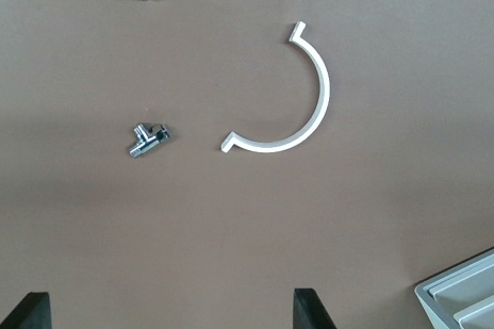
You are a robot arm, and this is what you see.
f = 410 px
In the left-right direction, the white C-shaped clip is displaced from the claw by 54 millimetres to the right.
In the gripper's camera frame, the direction toward the white C-shaped clip is up.
